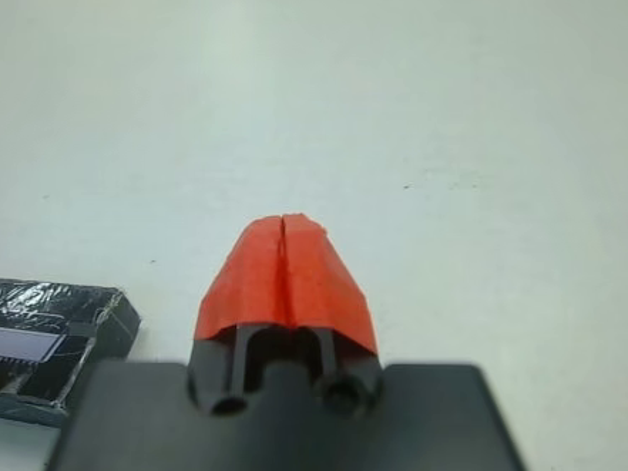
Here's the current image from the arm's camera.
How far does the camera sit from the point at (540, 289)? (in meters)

Approximately 0.200 m.

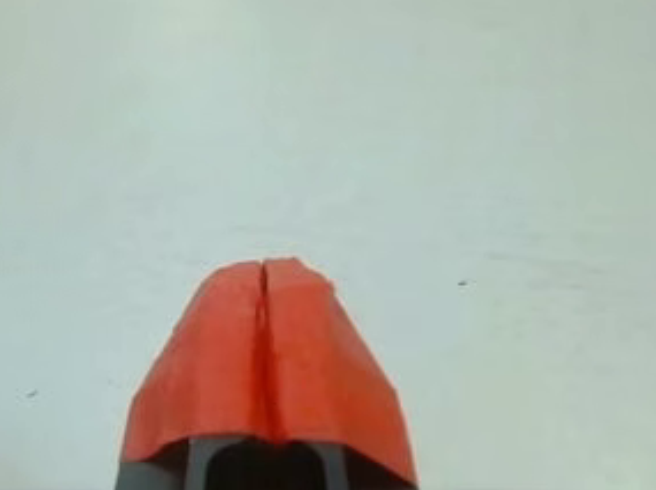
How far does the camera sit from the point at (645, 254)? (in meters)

Approximately 0.259 m.

